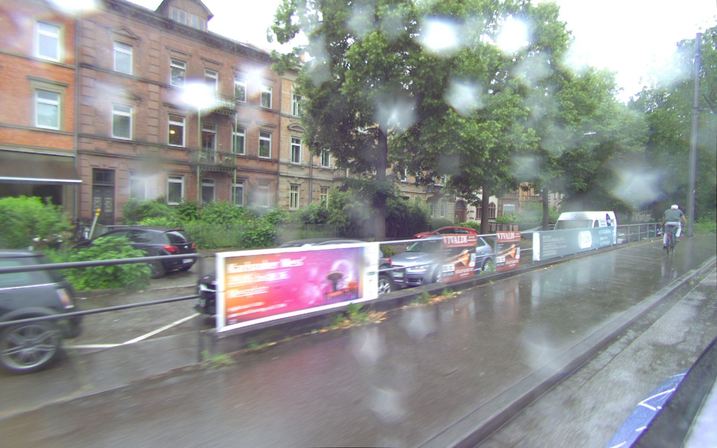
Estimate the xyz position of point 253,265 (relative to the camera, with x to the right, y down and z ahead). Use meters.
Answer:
(-1.11, 0.48, 4.11)

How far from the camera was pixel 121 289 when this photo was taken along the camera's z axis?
9.43 metres

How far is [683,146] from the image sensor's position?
108 feet

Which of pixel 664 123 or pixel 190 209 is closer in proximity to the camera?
pixel 190 209

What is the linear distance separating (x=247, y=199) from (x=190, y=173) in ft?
14.2

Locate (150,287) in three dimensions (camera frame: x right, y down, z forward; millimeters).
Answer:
(-5519, 1766, 10085)

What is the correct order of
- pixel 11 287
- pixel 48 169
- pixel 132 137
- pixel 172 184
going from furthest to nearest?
pixel 172 184
pixel 132 137
pixel 48 169
pixel 11 287

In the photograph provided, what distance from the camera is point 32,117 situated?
1884cm

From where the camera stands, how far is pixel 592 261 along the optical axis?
1027cm

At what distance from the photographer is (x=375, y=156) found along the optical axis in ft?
58.9

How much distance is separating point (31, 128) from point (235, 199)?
11720 millimetres

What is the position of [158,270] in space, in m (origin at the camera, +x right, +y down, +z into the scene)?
(-5.90, 1.47, 11.24)

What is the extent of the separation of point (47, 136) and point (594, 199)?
47.9 metres

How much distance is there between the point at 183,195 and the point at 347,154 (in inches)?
490

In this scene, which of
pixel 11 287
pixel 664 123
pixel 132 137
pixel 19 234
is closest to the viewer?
pixel 11 287

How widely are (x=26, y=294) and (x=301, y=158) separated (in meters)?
26.2

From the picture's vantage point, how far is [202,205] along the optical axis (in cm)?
2566

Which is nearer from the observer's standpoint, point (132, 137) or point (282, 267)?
point (282, 267)

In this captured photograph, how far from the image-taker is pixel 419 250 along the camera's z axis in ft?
34.8

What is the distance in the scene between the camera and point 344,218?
2376 centimetres

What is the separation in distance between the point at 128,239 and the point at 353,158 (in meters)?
10.4

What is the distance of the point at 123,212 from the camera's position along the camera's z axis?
2159cm

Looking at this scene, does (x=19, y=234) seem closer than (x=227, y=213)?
Yes
